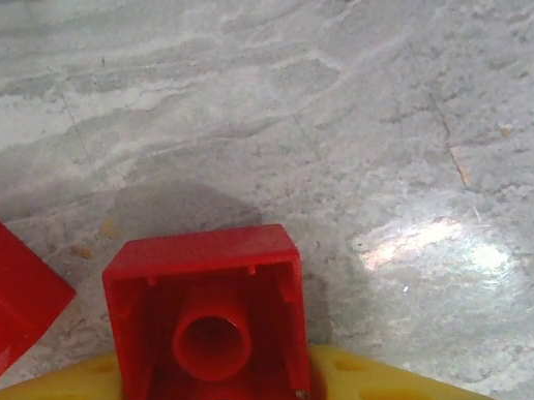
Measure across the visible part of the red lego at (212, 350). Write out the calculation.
Actual size ≈ 3.2 cm
Endpoints: (119, 360), (305, 342)
Size in the image = √((305 - 119)² + (360 - 342)²) = 187 px
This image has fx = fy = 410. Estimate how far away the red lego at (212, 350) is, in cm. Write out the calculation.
Depth = focal length × actual size / size in the image = 410 × 3.2 / 187 = 7.0 cm
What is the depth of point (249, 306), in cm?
8.0
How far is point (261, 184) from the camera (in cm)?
8.4
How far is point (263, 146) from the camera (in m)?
0.082
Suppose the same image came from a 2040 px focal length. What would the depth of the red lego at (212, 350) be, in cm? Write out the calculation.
Depth = focal length × actual size / size in the image = 2040 × 3.2 / 187 = 34.9 cm
